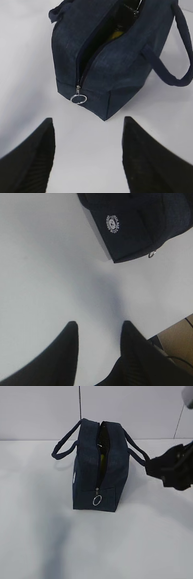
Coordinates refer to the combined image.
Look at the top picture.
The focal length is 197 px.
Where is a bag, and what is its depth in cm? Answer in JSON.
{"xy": [128, 60], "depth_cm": 26.8}
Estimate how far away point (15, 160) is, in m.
0.07
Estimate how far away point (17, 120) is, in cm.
41.7
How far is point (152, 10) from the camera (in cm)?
30.7
